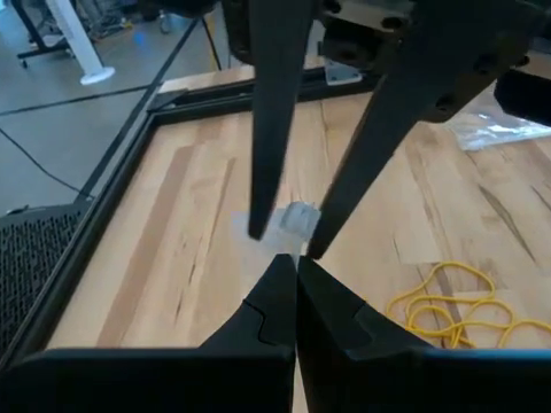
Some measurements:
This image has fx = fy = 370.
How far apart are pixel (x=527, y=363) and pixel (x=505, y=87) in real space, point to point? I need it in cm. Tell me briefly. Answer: 12.9 cm
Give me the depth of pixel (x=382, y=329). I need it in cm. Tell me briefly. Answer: It's roughly 6.5 cm from the lens.
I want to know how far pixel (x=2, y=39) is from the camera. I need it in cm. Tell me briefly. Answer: 448.0 cm, roughly.
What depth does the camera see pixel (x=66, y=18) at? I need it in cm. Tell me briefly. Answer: It's 273.6 cm away.
